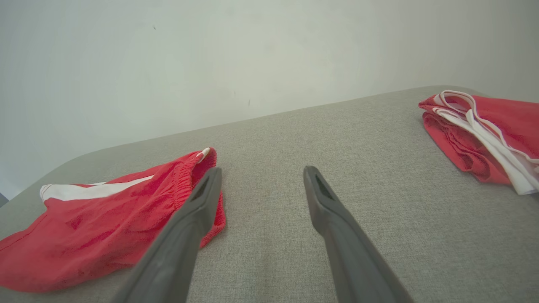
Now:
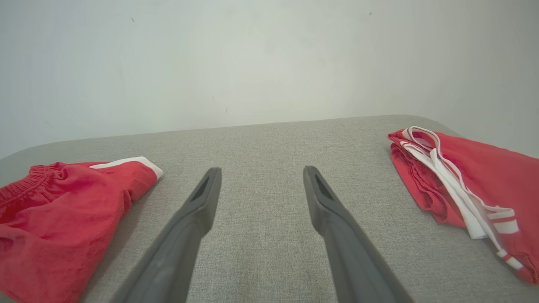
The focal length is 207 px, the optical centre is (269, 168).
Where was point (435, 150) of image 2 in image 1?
[471, 112]
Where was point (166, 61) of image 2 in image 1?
[189, 63]
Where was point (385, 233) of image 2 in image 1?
[425, 196]
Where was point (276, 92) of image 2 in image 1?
[296, 80]
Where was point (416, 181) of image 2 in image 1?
[453, 145]
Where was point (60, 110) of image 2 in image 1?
[99, 121]
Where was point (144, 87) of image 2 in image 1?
[171, 91]
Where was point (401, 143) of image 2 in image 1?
[434, 109]
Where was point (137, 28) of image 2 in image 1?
[160, 35]
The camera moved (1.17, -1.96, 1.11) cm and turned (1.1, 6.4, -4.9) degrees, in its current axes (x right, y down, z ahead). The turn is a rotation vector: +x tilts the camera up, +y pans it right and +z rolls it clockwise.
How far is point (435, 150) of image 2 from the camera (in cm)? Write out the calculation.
Same point in image 1: (471, 112)
Lens distortion: too large to triangulate
Estimated depth ≈ 23.3 cm
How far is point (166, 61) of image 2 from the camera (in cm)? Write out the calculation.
Same point in image 1: (189, 63)
Lens distortion: small
Corrected for the turn = (189, 63) rotated by (-1.1, -6.4, 4.9) degrees = (172, 55)
Parallax in x = 172 - 166 = 6 px, too small to triangulate
Estimated depth ≈ 54.6 cm
